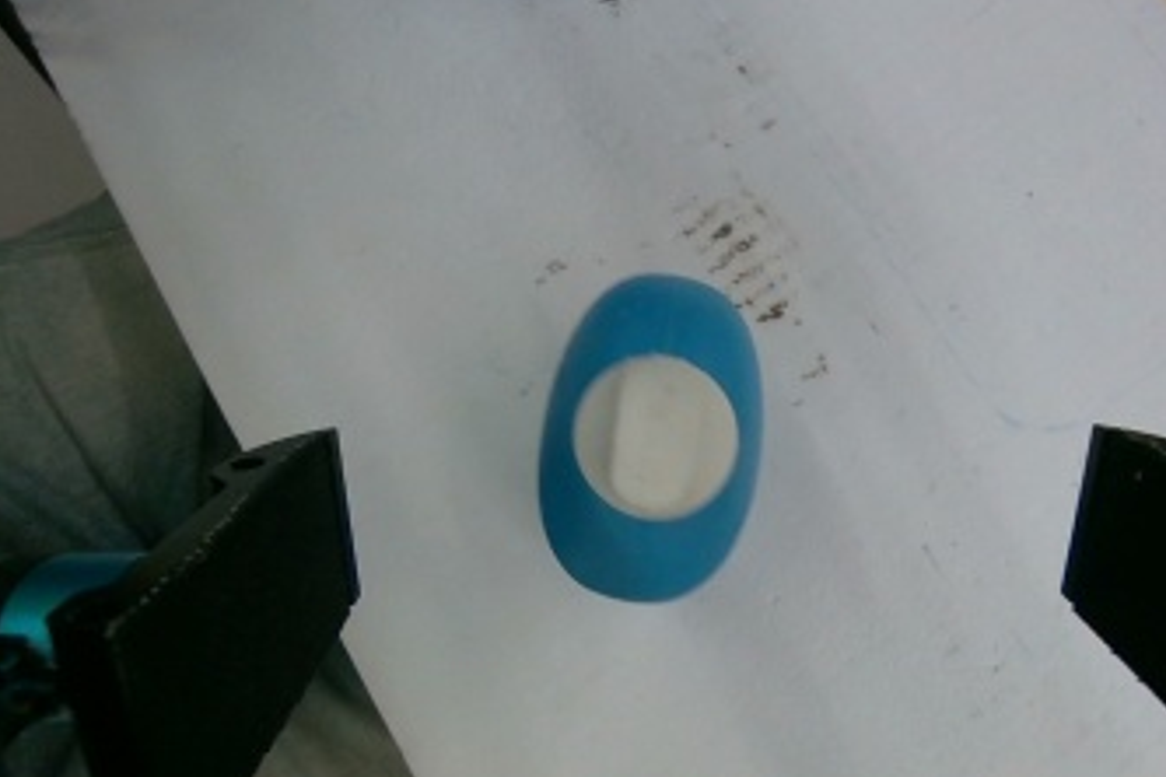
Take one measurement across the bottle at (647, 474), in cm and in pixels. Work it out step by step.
Actual span: about 7.8 cm
Edges: (637, 601), (664, 276)
Span in the image = sqrt((664 - 637)^2 + (601 - 276)^2) = 326 px
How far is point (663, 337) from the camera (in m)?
0.17
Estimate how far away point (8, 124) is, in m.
1.05
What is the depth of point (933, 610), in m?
0.33
